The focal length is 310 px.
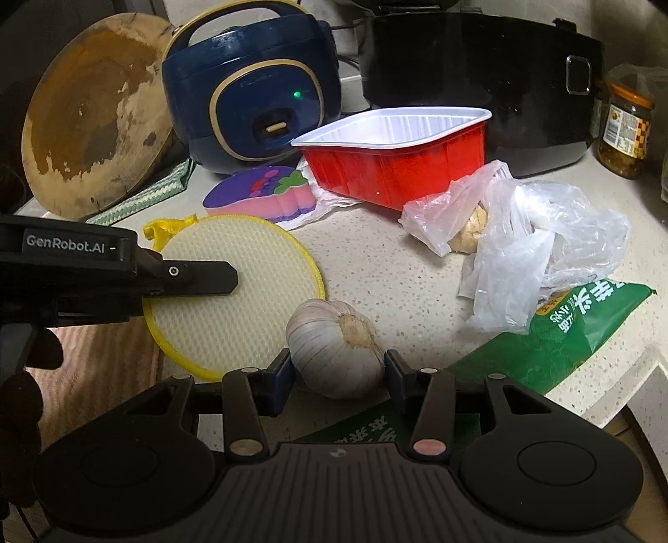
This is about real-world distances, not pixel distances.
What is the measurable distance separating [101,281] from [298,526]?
4.79 inches

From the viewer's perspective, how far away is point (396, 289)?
0.696 feet

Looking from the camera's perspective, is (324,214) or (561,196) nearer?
(561,196)

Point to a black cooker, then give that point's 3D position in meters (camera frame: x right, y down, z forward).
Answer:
(480,71), at (0.125, -0.186, 0.207)

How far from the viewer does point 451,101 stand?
0.248m

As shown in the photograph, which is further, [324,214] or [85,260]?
[324,214]

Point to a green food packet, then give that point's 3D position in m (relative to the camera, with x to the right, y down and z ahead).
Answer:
(564, 334), at (0.125, 0.029, 0.138)

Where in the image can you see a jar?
[626,130]

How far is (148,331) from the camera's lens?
8.57 inches

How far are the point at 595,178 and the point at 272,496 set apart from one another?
0.427m

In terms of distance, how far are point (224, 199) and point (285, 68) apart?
5.78 inches

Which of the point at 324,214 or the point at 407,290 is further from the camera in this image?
the point at 324,214

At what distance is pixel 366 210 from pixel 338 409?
0.598ft

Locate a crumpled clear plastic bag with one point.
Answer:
[522,242]

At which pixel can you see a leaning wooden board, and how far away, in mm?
(96,117), 337 mm

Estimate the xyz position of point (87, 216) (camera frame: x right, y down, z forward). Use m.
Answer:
(-0.459, -0.120, 0.422)

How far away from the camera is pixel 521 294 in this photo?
0.143 meters

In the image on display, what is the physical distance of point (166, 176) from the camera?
1.429 feet

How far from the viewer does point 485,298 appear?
0.482 feet

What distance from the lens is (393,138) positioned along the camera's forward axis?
314 mm

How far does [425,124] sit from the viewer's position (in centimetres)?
26.8

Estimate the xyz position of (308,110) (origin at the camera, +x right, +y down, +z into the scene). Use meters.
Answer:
(-0.032, -0.182, 0.294)

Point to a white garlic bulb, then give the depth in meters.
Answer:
(334, 334), 0.122 meters
